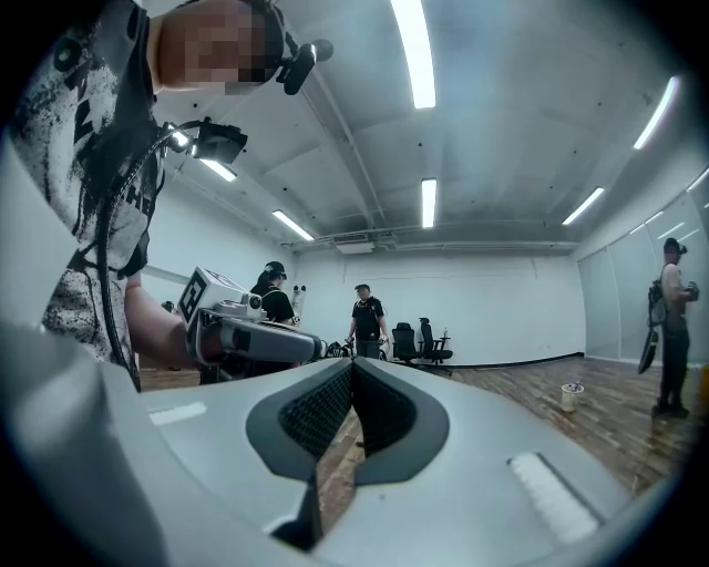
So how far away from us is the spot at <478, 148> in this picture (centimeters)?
I'd say 199.6 cm.
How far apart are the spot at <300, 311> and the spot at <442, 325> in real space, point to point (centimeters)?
Around 403.8 cm.
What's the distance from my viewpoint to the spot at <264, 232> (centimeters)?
I'd estimate 420.1 cm.
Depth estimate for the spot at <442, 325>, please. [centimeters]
Around 357.9 cm.
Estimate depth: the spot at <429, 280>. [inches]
About 156.1 in.
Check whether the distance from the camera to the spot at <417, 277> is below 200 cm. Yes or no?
no
